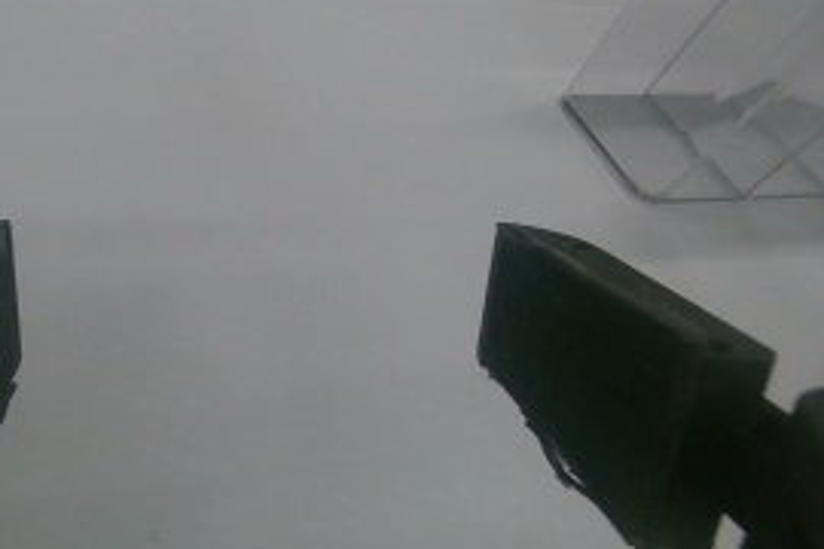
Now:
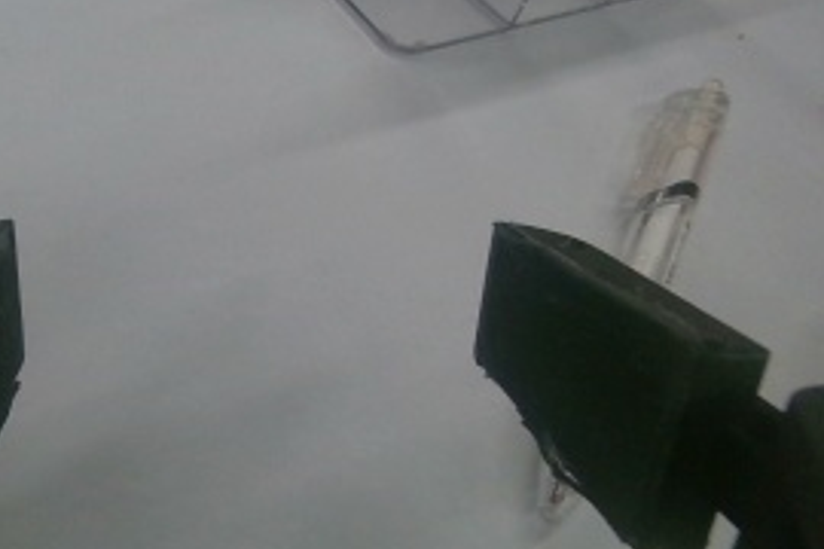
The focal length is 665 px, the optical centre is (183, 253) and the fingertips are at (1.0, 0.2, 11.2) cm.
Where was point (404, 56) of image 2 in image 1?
[647, 203]
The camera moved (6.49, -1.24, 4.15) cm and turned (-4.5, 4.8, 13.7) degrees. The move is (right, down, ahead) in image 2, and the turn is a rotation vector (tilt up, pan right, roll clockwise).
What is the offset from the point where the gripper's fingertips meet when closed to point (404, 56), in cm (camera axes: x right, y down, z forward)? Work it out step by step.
Match in image 1: (647, 203)
Lens distortion: small
Corrected for the turn = (647, 203) rotated by (4.5, -4.8, -13.7) degrees = (545, 56)
Parallax in x = 545 - 404 = 141 px
Pixels from centre = 545 - 183 = 362 px
Depth = (focal length · move right - pixels from centre · move ahead) / parallax = (665 · 6.49 - 362 · 4.15) / 141 = (4315.85 - 1502.3) / 141 = 2813.55 / 141 = 20.0 cm
Right of the camera = (x - centre x) · depth / focal length = (404 - 183) · 20.0 / 665 = 6.6 cm
Down from the camera = (y - centre y) · depth / focal length = (56 - 253) · 20.0 / 665 = -5.9 cm
Offset = (right, down, depth) - fingertips = (6.6, -5.9, 20.0) - (1.0, 0.2, 11.2) = (5.6, -6.1, 8.8) cm
Is that point where the fingertips would close? no
